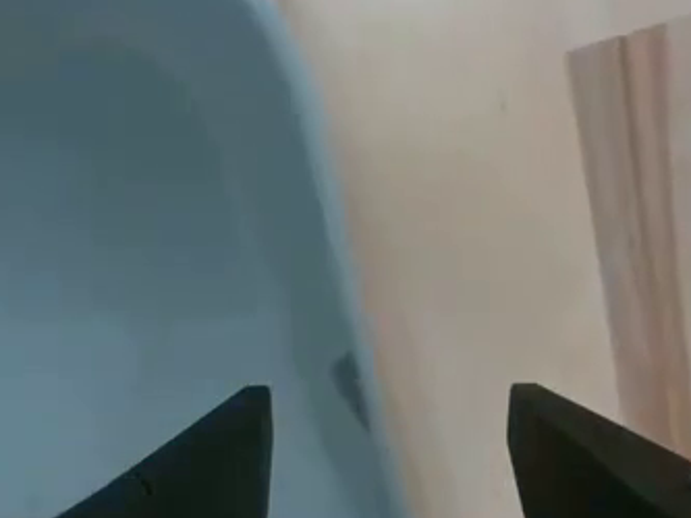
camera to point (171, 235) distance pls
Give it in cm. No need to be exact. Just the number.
14
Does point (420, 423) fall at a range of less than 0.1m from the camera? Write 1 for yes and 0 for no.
0
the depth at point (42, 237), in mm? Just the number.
135
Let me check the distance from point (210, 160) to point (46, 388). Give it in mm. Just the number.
61
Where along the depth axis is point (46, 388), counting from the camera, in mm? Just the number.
142
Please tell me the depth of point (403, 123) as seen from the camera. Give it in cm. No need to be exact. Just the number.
14
